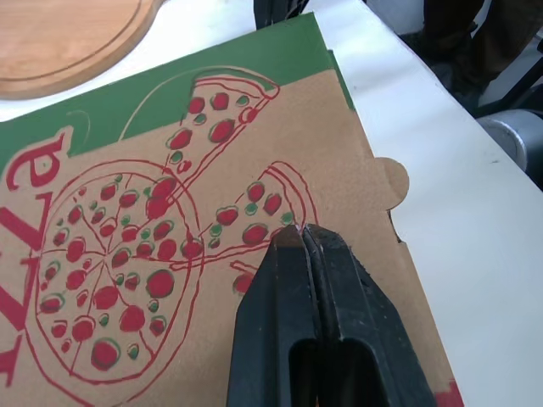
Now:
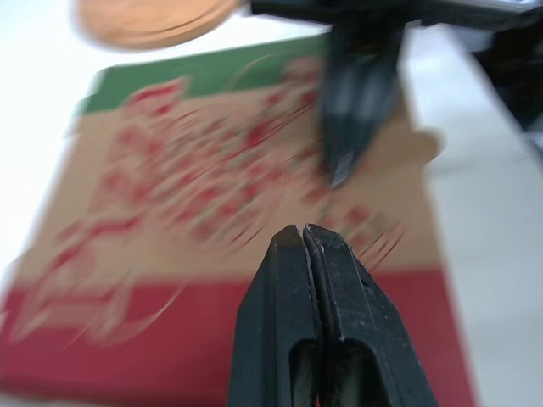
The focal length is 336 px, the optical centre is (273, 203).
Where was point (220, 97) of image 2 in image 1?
[114, 148]
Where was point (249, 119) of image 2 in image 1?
[152, 174]
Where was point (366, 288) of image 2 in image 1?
on the gripper
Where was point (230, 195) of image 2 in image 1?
[134, 296]
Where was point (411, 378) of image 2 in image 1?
on the gripper
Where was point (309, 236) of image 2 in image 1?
on the gripper
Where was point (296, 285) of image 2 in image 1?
on the gripper
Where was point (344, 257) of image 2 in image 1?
on the gripper
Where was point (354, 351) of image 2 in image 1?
on the gripper
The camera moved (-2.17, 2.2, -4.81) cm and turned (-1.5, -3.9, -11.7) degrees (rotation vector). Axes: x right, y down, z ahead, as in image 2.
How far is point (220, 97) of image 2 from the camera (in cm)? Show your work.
Match in image 1: (114, 148)
Lens distortion: small
Without the rotation = (114, 148) rotated by (1.5, 3.9, 11.7) degrees = (155, 112)
Shift in x = 155 - 220 = -65 px
Pixels from centre = 155 - 273 = -118 px
Depth = (focal length * move right - pixels from centre * move ahead) / shift = (336 * (-2.17) - (-118) * (-4.81)) / (-65) = (-729.12 - 567.58) / (-65) = -1296.7 / (-65) = 19.9 cm
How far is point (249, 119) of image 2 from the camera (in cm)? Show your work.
Match in image 1: (152, 174)
Lens distortion: small
Without the rotation = (152, 174) rotated by (1.5, 3.9, 11.7) degrees = (186, 145)
Shift in x = 186 - 249 = -63 px
Pixels from centre = 186 - 273 = -87 px
Depth = (focal length * move right - pixels from centre * move ahead) / shift = (336 * (-2.17) - (-87) * (-4.81)) / (-63) = (-729.12 - 418.47) / (-63) = -1147.59 / (-63) = 18.2 cm
